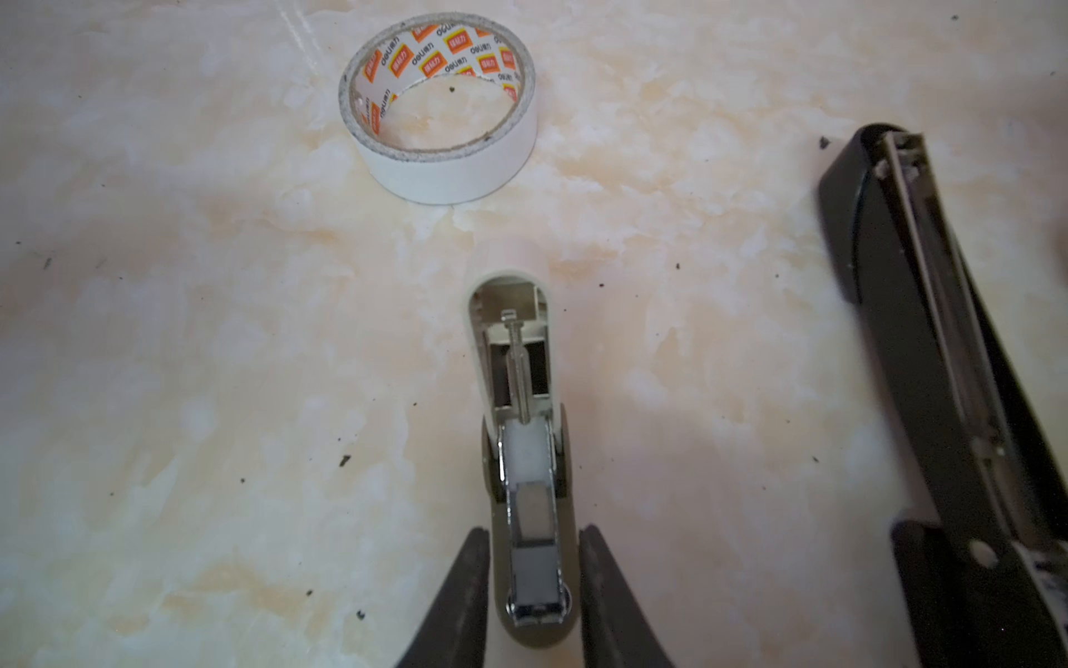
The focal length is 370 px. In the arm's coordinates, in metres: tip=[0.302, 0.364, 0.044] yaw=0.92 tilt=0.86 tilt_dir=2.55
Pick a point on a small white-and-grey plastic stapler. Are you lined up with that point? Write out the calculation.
Small white-and-grey plastic stapler: at (523, 440)
Going straight down, the gripper lands at: (529, 542)
Error right in the image ≈ -0.002 m
Error up in the image ≈ 0.025 m
Image right, in the arm's axes = (cos(yaw), sin(yaw)) = (cos(0.92), sin(0.92)) = (0.606, 0.796)
Image up, in the arm's axes = (-sin(yaw), cos(yaw)) = (-0.796, 0.606)
Move = error right × image right + error up × image up = -0.002 × (0.606, 0.796) + 0.025 × (-0.796, 0.606) = (-0.021, 0.014) m
Target = tip + move = (0.302, 0.364) + (-0.021, 0.014) = (0.281, 0.378) m
Distance to move = √((-0.021)² + 0.014²) = 0.025 m
Lined up (within 0.02 m)? 0.025 ≥ 0.02, so no
